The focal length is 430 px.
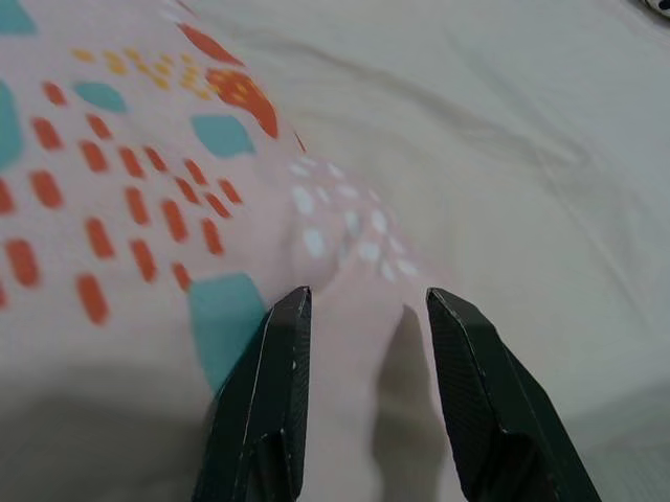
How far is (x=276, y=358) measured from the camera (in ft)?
0.27

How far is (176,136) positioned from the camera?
0.12 meters

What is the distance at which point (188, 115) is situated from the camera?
0.415 ft

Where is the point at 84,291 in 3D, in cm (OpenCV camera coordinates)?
(-4.4, 0.8, 7.3)

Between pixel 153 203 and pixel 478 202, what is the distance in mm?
258

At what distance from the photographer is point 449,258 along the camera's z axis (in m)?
0.27

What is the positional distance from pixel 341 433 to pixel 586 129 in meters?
0.39

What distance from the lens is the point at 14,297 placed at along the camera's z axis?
0.223 feet

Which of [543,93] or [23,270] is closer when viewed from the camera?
[23,270]

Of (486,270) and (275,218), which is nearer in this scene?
(275,218)

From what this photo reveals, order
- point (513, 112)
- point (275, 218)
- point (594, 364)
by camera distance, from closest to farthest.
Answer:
point (275, 218)
point (594, 364)
point (513, 112)

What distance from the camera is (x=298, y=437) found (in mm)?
78

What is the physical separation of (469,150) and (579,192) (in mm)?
91

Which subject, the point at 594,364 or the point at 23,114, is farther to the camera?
the point at 594,364

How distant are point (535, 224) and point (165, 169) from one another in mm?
273

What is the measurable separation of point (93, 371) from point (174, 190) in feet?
0.15

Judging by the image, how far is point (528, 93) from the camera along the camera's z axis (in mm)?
397

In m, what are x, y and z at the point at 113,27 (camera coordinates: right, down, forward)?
(-0.070, -0.069, 0.131)

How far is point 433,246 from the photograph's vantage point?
0.28 m

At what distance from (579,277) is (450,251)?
9.1cm

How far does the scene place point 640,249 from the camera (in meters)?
0.30

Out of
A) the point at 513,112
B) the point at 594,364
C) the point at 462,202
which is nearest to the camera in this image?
the point at 594,364

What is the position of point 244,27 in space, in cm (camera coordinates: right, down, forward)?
(-8.5, -20.0, 38.4)
